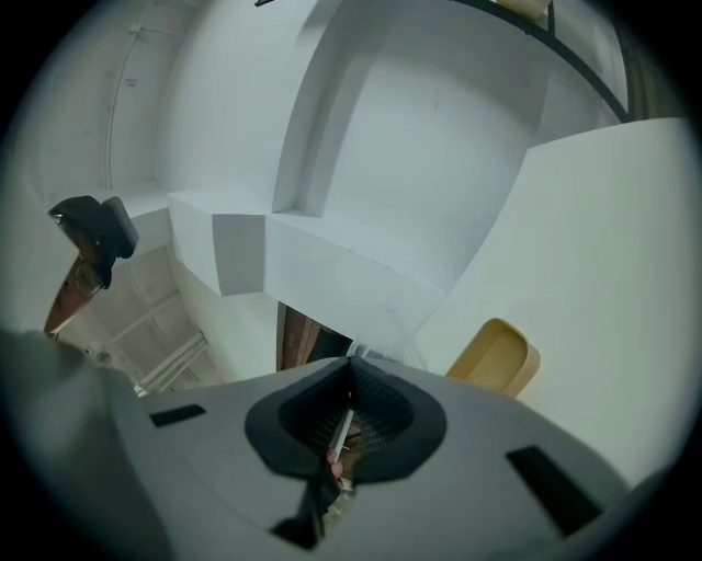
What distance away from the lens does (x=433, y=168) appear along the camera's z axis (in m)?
0.482

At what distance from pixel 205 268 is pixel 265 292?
1.016 feet

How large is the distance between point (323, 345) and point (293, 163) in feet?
3.013

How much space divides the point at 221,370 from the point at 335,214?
3720 mm

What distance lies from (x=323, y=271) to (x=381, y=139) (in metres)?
0.532

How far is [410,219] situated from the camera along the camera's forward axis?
0.589 metres

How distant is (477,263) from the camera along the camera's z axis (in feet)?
1.261

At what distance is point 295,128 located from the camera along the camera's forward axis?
45.5cm

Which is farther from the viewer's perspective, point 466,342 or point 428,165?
point 428,165

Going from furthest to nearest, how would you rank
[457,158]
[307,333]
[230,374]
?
1. [230,374]
2. [307,333]
3. [457,158]

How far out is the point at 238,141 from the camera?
48.6 centimetres

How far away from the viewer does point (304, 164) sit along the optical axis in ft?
2.001

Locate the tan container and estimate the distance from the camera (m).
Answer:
(495,355), 0.208 m

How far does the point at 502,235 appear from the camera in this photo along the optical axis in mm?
310

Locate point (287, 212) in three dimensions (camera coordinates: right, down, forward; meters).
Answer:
(-0.269, -0.281, 0.646)

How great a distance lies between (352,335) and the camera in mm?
707

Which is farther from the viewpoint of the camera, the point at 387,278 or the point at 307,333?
the point at 307,333

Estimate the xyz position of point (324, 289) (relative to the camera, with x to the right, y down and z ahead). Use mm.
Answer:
(-107, 45, 641)
